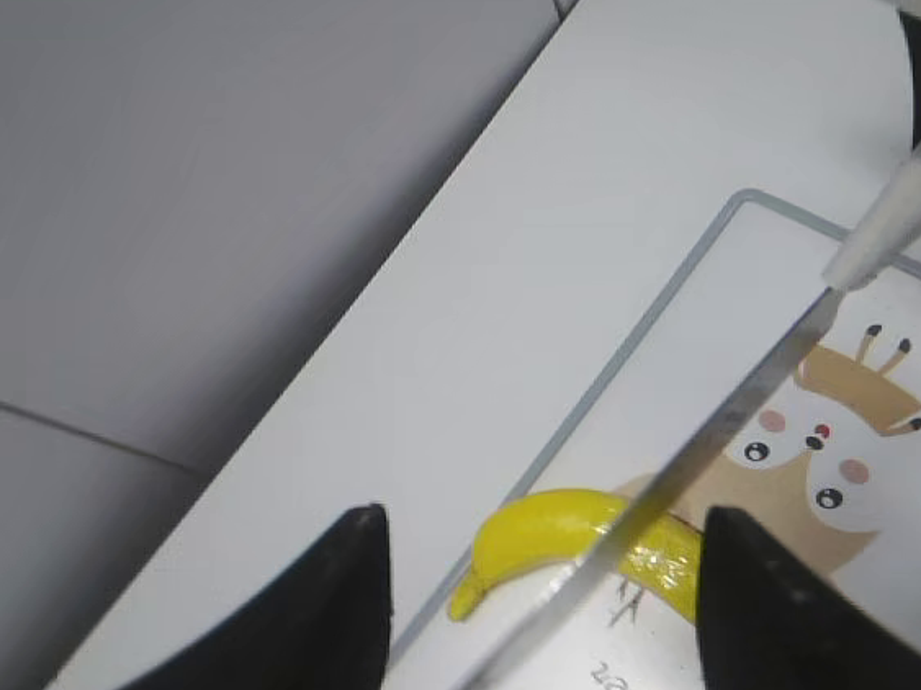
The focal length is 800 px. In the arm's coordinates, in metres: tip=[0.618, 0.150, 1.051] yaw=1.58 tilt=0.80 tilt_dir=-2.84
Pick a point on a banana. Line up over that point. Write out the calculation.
Banana: pixel (543, 528)
Going straight down, the gripper lands at: (705, 657)
Gap right in the picture ≈ -0.067 m
Gap up in the picture ≈ 0.054 m
Picture right, in the arm's axes = (cos(yaw), sin(yaw)) = (cos(1.58), sin(1.58)) = (-0.009, 1.000)
Picture up, in the arm's axes = (-sin(yaw), cos(yaw)) = (-1.000, -0.009)
Move = gap right · picture right + gap up · picture up = -0.067 · (-0.009, 1.000) + 0.054 · (-1.000, -0.009) = (-0.053, -0.067) m
Goal = tip + move = (0.618, 0.150) + (-0.053, -0.067) = (0.565, 0.083) m
Distance to move = √((-0.053)² + (-0.067)²) = 0.085 m
Lined up before the move (within 0.02 m)? 0.085 ≥ 0.02, so no
